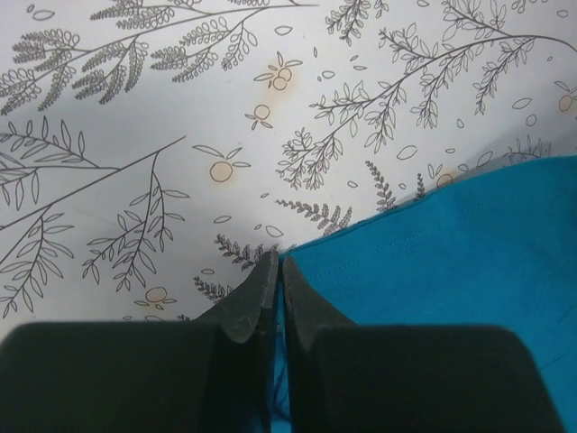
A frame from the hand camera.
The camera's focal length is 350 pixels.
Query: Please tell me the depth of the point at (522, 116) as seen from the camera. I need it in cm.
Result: 17.2 centimetres
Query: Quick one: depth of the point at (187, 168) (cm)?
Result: 13.3 centimetres
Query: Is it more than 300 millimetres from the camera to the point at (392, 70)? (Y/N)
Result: N
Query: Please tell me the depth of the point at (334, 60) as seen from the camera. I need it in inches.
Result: 5.4 inches
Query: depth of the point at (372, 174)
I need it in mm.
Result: 156 millimetres
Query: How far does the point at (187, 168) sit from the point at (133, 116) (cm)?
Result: 2.5 centimetres
